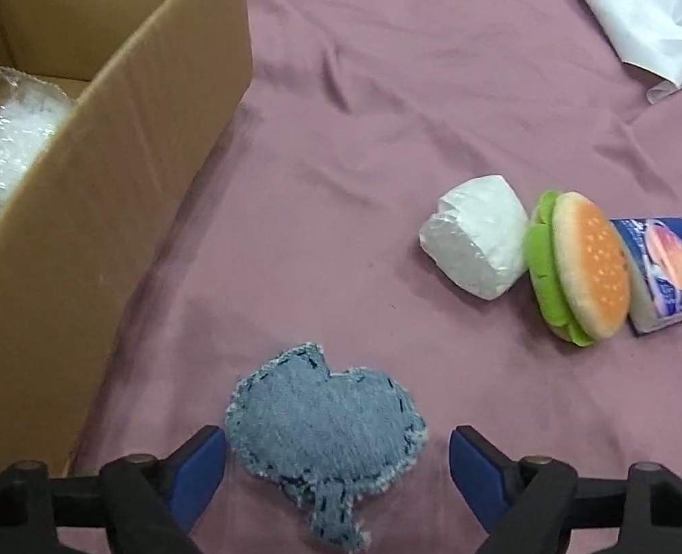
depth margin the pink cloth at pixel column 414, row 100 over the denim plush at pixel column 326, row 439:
101 mm
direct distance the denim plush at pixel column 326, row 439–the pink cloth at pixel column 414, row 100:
178 mm
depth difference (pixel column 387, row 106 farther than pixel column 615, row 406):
60 mm
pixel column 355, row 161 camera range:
227 mm
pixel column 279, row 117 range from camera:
238 mm
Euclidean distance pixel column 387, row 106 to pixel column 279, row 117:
53 mm
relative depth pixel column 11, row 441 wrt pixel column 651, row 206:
-145 mm
